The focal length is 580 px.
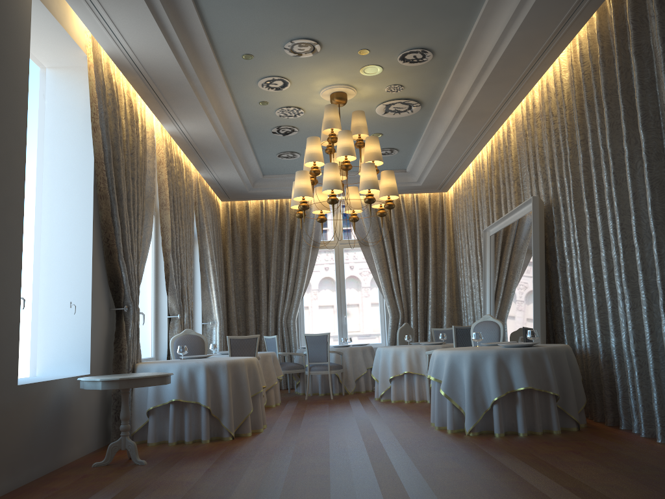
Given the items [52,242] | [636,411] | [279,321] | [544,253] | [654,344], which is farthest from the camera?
[279,321]

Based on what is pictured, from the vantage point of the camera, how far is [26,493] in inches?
165

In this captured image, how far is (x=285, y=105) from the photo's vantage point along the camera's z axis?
822cm

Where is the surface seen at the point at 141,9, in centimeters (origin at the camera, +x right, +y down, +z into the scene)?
(-175, -219, 526)

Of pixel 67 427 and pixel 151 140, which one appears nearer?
pixel 67 427

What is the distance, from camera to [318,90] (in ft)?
25.5

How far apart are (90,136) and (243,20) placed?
204 centimetres

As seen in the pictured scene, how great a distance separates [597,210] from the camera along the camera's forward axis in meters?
5.97

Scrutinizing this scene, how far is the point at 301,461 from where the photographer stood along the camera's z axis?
4.85 m

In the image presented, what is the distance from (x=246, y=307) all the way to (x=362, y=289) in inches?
298

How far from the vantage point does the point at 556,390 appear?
5.62 metres

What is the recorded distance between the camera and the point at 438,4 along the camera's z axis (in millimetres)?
5871

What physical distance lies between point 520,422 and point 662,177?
2581 millimetres

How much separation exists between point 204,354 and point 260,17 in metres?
4.44

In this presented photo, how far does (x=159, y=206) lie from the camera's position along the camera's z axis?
8456 millimetres

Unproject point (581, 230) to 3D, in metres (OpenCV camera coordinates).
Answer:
(2.79, -0.21, 6.46)

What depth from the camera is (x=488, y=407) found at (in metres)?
5.74

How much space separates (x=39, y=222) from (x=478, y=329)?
17.7 ft

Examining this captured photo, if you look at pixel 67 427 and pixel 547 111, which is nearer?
pixel 67 427

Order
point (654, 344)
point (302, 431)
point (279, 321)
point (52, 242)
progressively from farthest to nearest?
point (279, 321) → point (302, 431) → point (52, 242) → point (654, 344)

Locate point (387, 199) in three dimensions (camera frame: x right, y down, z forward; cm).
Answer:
(72, -66, 760)

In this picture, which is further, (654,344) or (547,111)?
(547,111)

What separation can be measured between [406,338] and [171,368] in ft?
15.3
